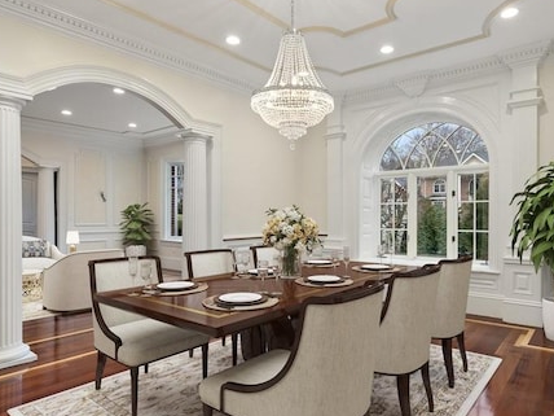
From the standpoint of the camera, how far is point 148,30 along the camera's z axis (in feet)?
12.9

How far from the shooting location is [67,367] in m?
3.18

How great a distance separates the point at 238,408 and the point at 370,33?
3.59 meters

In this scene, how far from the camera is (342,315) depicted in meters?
1.40

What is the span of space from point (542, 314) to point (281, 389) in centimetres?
335

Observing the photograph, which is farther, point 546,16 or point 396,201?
point 396,201

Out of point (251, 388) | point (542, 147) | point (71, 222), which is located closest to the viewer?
point (251, 388)

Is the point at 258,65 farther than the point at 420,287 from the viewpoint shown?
Yes

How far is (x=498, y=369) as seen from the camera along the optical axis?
2.81m

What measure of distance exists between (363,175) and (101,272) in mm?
3849

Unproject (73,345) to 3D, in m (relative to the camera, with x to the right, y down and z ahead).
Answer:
(-1.87, 1.28, 3.71)

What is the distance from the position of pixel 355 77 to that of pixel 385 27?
1.27 meters

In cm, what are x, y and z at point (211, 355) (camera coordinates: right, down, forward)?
(-56, 130, 338)

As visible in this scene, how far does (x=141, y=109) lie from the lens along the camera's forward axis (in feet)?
21.9

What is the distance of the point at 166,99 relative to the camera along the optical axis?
4417mm

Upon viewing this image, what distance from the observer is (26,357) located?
10.8 ft

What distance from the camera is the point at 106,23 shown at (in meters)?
3.82

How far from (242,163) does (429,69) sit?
2.68 metres

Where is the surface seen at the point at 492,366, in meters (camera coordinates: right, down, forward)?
(1.73, 1.27, 2.87)

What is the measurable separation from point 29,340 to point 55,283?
3.45 feet

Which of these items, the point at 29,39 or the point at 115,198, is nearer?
the point at 29,39

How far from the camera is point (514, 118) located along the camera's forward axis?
13.3 feet

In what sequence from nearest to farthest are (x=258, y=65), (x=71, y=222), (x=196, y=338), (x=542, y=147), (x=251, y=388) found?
1. (x=251, y=388)
2. (x=196, y=338)
3. (x=542, y=147)
4. (x=258, y=65)
5. (x=71, y=222)
